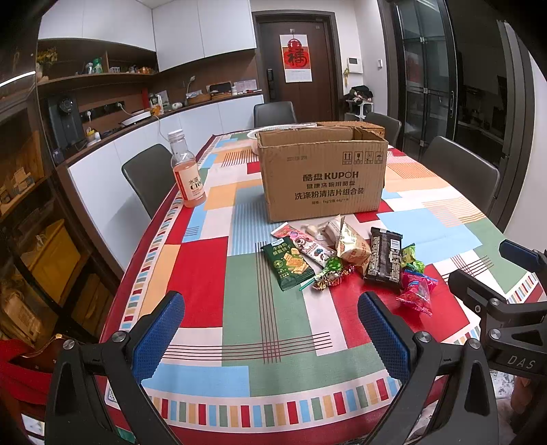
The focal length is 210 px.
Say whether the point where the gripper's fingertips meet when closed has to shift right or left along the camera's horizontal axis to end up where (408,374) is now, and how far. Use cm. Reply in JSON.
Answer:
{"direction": "right", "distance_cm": 4.8}

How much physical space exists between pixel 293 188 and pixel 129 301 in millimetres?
350

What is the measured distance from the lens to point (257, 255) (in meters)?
0.35

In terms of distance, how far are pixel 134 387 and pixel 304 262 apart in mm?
279

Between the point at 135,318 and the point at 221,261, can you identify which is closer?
the point at 135,318

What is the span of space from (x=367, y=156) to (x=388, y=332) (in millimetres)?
329

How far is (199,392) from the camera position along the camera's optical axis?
0.18 metres

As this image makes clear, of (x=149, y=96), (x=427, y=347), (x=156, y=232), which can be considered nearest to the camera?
(x=427, y=347)

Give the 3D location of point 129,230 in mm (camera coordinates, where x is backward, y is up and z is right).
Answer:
(-1004, 16, -804)

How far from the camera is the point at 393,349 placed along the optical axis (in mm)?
64

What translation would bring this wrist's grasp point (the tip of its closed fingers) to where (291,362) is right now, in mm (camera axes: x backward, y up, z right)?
(-73, -110, 24)

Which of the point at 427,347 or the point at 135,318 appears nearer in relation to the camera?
the point at 427,347

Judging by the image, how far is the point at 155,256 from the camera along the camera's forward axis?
368 mm

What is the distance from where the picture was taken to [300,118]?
2377 mm

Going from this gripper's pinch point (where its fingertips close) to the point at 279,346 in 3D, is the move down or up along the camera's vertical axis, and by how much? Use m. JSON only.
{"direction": "down", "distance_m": 0.098}

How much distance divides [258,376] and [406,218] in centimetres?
39.5

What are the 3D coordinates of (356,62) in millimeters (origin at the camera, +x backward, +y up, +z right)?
(-1737, 2032, 1018)

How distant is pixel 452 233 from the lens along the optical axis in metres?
0.32

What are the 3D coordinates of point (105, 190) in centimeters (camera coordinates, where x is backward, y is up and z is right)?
(-80.6, 21.5, -83.8)

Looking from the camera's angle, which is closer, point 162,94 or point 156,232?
point 156,232

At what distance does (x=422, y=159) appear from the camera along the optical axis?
0.68 meters

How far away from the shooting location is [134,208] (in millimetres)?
1064

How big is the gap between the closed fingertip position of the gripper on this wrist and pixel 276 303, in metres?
0.15

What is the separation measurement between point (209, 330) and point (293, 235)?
20.4cm

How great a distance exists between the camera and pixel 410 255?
27.4 centimetres

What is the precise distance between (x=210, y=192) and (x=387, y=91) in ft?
6.94

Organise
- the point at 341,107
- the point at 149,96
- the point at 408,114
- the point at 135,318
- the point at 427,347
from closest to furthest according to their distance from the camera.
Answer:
the point at 427,347 < the point at 135,318 < the point at 408,114 < the point at 149,96 < the point at 341,107
